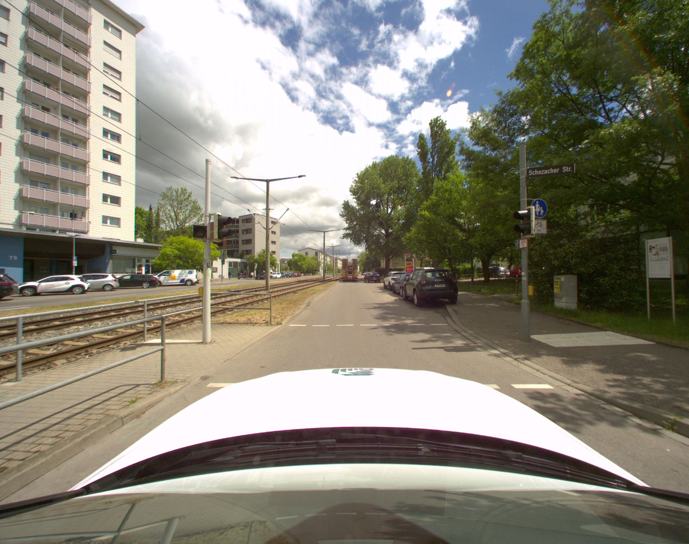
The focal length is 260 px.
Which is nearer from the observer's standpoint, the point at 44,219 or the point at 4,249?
the point at 4,249

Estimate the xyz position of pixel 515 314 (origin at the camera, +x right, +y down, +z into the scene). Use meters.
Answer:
(5.24, 1.36, 8.13)

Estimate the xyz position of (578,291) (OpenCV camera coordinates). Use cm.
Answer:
(718, 64, 807)

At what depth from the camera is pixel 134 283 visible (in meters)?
26.4

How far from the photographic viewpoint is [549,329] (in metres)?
6.18

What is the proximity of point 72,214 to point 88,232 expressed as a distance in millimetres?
4659

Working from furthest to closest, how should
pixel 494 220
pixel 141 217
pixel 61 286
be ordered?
1. pixel 141 217
2. pixel 61 286
3. pixel 494 220

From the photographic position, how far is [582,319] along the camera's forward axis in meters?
6.69

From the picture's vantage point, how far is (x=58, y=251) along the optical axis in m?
26.7

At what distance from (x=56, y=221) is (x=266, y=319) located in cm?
3662

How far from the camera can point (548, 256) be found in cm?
850

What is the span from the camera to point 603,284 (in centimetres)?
767

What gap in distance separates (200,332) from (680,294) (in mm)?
16653

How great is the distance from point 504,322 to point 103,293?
2959cm

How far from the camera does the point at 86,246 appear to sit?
28.6 metres

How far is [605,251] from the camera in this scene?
348 inches

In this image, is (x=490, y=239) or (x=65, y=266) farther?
(x=65, y=266)

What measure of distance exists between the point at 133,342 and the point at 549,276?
41.0ft

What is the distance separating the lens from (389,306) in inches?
446

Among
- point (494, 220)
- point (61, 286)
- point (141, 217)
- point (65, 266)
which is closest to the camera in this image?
point (494, 220)

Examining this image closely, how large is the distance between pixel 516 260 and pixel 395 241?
33.6 m

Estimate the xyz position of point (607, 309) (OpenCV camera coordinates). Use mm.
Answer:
(8142, 1198, 8130)

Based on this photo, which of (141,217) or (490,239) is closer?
(490,239)
